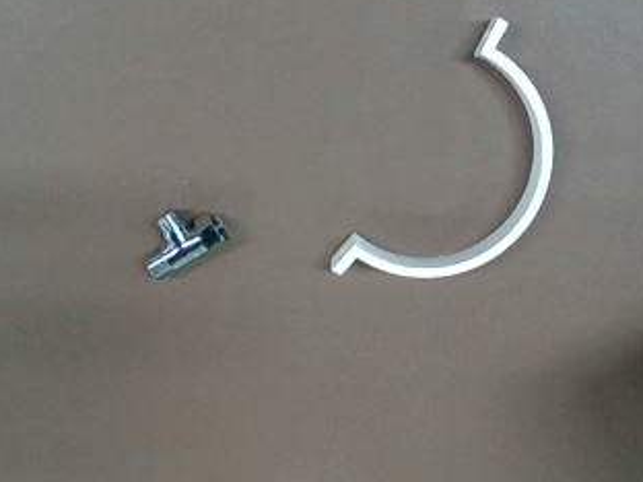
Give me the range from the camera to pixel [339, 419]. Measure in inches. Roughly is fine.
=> 23
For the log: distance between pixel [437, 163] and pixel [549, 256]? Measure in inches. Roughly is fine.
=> 4
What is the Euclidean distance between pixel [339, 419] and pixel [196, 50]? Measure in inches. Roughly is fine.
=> 11
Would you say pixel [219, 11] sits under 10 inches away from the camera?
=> No
